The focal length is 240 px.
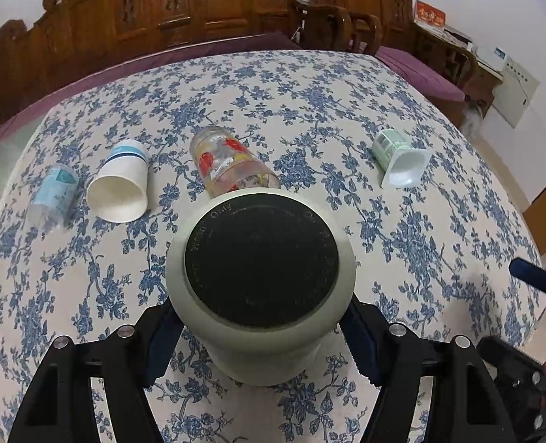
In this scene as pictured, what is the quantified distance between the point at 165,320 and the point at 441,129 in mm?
547

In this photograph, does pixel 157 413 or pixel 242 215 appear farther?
pixel 157 413

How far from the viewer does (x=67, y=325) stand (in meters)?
0.169

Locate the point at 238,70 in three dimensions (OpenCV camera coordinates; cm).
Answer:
(-7.2, -33.0, 45.4)

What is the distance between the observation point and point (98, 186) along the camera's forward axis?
7.91 inches

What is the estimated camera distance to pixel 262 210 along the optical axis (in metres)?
0.094

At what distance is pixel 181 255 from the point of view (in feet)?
0.271

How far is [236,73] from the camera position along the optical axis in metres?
0.445

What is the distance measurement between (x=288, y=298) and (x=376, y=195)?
0.804 feet

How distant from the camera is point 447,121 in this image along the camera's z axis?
0.414 meters

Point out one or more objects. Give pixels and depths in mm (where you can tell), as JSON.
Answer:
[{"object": "printed glass", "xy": [231, 164]}, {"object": "table", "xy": [440, 227], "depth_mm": 259}, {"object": "white paper cup", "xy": [120, 188], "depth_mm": 214}, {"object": "tall cream cup", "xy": [262, 330], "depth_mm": 67}, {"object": "green-white yogurt cup", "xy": [401, 156], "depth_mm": 255}, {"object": "clear plastic cup", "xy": [53, 196]}]

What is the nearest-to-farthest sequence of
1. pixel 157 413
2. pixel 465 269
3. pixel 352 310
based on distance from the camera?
pixel 352 310, pixel 157 413, pixel 465 269

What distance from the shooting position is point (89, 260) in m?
0.213

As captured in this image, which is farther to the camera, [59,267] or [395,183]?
[395,183]

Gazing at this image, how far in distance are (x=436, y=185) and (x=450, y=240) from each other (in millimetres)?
94

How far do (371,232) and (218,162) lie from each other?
176 mm

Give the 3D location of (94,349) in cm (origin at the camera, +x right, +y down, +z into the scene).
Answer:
(-6.2, 4.5, 5.9)

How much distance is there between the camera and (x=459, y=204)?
0.926 feet
